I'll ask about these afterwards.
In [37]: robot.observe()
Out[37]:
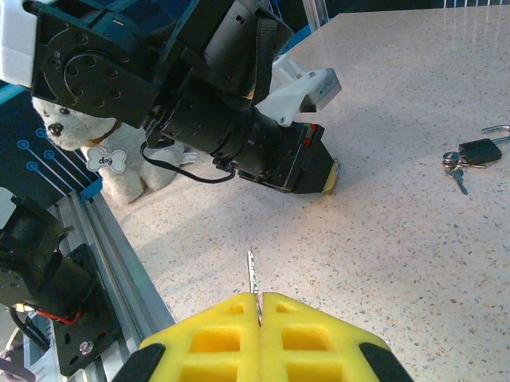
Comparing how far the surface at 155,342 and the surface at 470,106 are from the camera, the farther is the surface at 470,106.
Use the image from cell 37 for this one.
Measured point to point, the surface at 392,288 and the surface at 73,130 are 426 mm apart.
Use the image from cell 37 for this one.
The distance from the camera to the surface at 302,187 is 314 mm.
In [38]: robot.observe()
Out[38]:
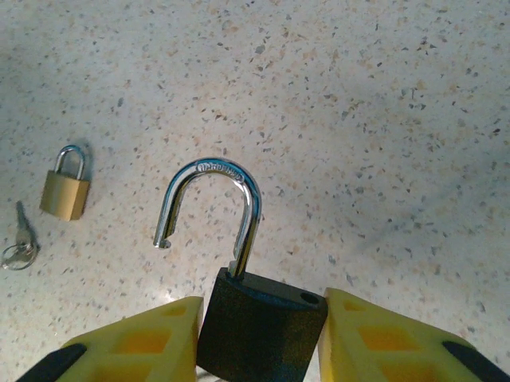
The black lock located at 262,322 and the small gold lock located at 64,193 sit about 150 mm from each other.
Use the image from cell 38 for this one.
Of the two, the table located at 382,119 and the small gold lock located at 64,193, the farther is the small gold lock.
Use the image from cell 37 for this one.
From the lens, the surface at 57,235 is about 350 mm away.
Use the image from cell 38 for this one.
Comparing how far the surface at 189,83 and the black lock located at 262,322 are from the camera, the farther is the surface at 189,83.
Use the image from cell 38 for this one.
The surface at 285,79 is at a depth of 154 mm.
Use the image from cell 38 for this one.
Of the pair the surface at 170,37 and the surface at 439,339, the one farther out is the surface at 170,37.
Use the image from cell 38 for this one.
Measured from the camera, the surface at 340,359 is 67 mm away.
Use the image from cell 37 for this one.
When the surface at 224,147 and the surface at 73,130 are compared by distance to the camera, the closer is the surface at 224,147.
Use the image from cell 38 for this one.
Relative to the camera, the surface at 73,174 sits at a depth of 187 mm.
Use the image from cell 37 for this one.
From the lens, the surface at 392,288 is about 270 mm away.
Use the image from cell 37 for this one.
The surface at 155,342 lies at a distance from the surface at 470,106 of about 453 mm.
